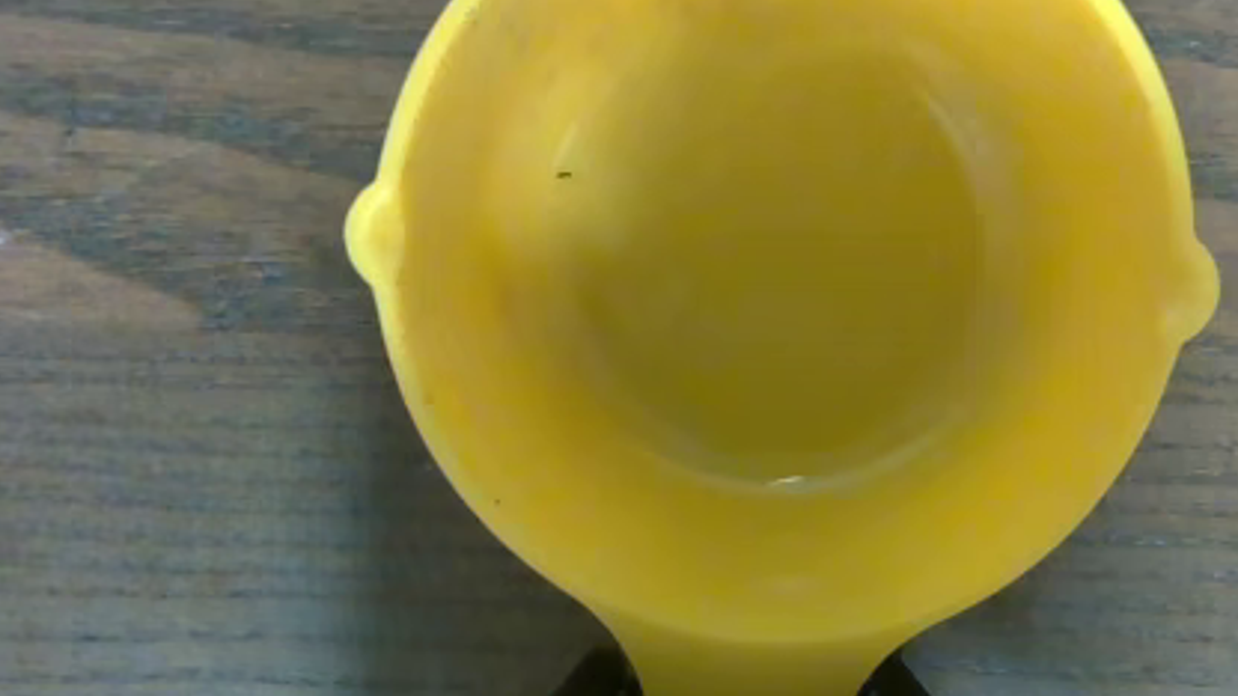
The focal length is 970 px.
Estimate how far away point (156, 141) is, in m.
0.109
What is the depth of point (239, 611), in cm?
10.9
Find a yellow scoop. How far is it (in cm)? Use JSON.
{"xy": [781, 260], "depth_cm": 10.0}
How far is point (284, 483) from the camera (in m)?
0.109
